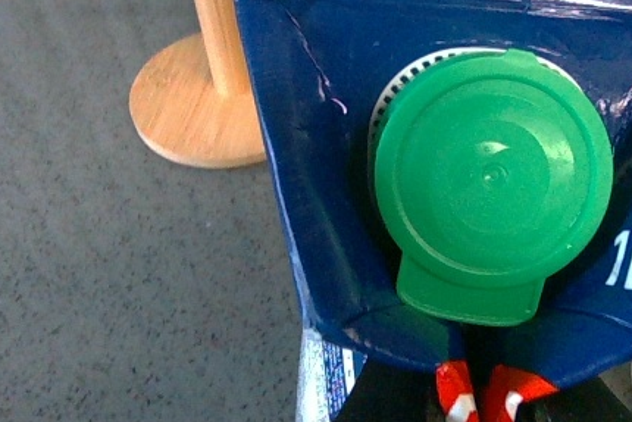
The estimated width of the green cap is 0.028 meters.
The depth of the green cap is 0.069 meters.
